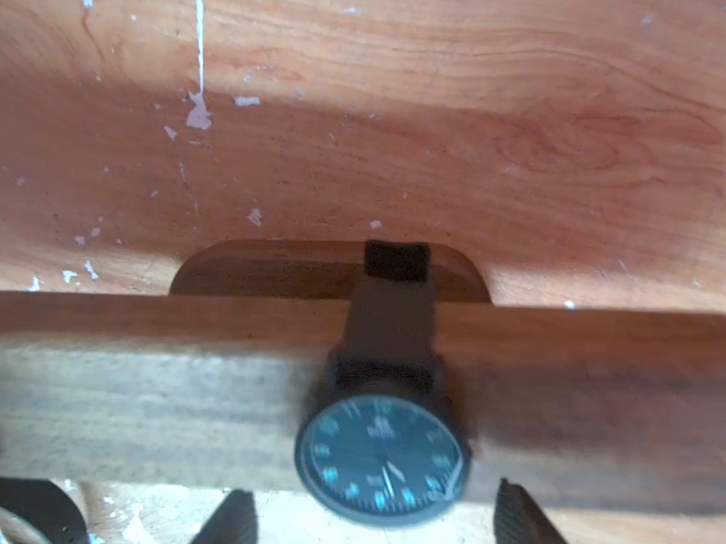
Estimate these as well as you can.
Is the gripper positioned right of where the bar at (97, 395) is? Answer yes or no. Answer: yes
The bar at (97, 395) is the target. Which way does the black watch at (382, 459) have to move in the image to reach it, right or left? Answer: left
If the gripper were moved 1.1 centimetres forward, would its fingertips pass beyond the bar at (97, 395)? Answer yes or no. Answer: no
